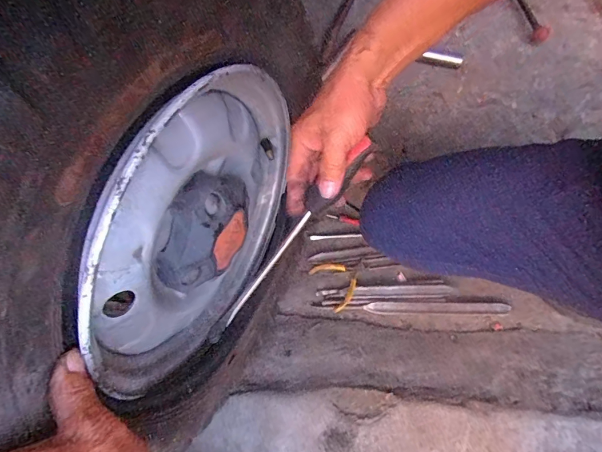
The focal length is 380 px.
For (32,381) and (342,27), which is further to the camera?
(342,27)

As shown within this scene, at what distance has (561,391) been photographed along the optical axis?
0.524 m

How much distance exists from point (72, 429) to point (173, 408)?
0.158 meters

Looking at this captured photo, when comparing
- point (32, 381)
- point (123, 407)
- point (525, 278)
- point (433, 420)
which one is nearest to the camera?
point (32, 381)

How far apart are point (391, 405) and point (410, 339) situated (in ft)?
0.374

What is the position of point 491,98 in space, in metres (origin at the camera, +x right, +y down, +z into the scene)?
(0.393, -0.263, 0.784)

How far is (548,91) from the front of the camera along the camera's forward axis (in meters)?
0.765

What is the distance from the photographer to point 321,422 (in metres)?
0.505

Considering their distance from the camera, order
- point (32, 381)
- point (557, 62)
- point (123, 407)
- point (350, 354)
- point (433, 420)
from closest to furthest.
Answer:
point (32, 381)
point (123, 407)
point (433, 420)
point (350, 354)
point (557, 62)

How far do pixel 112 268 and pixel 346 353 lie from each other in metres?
0.395

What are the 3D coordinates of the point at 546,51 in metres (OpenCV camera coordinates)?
(0.526, -0.374, 0.814)

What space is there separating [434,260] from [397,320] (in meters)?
0.177

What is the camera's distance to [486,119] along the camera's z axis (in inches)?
30.02

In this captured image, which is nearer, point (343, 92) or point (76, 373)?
point (76, 373)

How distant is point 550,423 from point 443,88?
0.635m

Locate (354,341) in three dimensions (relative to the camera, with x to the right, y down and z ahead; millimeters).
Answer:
(82, 179, 590)

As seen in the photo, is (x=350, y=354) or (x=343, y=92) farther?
(x=350, y=354)

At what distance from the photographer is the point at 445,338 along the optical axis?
0.593 meters

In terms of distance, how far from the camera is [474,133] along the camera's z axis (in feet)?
2.482

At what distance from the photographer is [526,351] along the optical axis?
572 millimetres

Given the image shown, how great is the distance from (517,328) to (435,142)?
1.226 feet

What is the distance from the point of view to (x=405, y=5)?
1.044 ft

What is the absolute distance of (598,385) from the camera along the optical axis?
1.733ft
